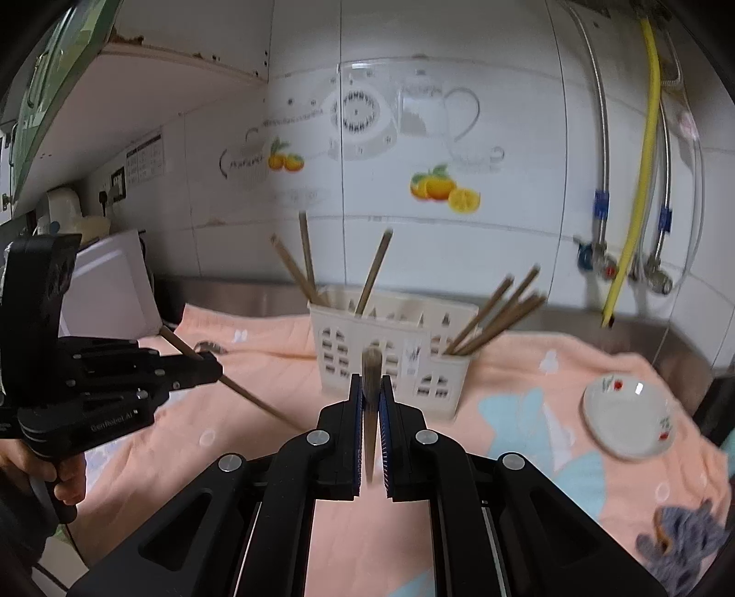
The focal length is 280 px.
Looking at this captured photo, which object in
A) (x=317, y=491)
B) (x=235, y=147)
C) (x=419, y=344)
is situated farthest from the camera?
(x=235, y=147)

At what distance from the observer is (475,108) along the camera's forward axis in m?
0.29

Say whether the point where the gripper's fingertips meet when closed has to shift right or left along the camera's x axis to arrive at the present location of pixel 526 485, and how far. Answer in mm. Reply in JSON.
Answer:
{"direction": "right", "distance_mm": 41}

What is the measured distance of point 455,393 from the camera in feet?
1.03

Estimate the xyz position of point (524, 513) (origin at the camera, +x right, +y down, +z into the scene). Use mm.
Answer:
(37, 47, 46)

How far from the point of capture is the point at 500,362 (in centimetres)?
40.7

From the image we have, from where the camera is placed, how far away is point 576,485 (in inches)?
8.44

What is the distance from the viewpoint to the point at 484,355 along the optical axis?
411 mm

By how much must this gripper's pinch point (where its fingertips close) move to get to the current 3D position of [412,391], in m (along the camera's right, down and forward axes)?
(0.053, 0.057, 0.194)

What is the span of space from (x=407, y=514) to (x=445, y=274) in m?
0.33

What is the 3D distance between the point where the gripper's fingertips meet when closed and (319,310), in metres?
0.20

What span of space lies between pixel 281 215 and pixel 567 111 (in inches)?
18.83

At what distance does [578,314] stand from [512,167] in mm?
247

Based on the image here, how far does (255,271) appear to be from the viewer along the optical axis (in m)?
0.49

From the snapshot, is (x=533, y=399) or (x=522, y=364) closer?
(x=533, y=399)

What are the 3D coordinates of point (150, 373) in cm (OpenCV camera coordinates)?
(-13.2, 3.7, 13.3)

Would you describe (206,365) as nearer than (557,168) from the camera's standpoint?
Yes

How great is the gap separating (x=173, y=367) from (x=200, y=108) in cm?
50.1

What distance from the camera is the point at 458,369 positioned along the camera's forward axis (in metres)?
0.29

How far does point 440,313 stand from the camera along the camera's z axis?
1.092ft

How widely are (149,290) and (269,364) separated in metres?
0.34

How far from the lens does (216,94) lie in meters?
0.33

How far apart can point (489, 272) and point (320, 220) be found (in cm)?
26.8

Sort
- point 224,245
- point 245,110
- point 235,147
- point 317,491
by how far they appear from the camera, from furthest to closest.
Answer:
point 224,245
point 235,147
point 245,110
point 317,491

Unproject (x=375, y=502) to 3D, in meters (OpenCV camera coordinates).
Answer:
(0.009, 0.193, 0.241)

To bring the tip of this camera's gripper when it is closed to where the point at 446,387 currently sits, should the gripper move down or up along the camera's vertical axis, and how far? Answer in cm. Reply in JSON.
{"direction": "down", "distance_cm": 5.0}
